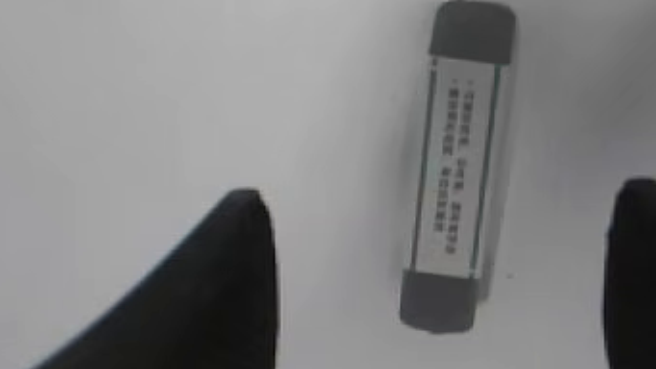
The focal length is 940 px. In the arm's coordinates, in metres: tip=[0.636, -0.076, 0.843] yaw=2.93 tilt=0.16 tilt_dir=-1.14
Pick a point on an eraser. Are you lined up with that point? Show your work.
Eraser: at (462, 162)
Spot straight below the gripper: (467, 101)
Error right in the picture ≈ 0.000 m
Error up in the picture ≈ -0.012 m
Picture right, in the arm's axes = (cos(yaw), sin(yaw)) = (cos(2.93), sin(2.93)) = (-0.978, 0.210)
Picture up, in the arm's axes = (-sin(yaw), cos(yaw)) = (-0.210, -0.978)
Move = error right * picture right + error up * picture up = 0.000 * (-0.978, 0.210) + (-0.012) * (-0.210, -0.978) = (0.003, 0.012) m
Goal = tip + move = (0.636, -0.076) + (0.003, 0.012) = (0.639, -0.064) m
Distance to move = sqrt(0.003^2 + 0.012^2) = 0.012 m
Lined up (within 0.02 m)? 0.012 < 0.02, so yes
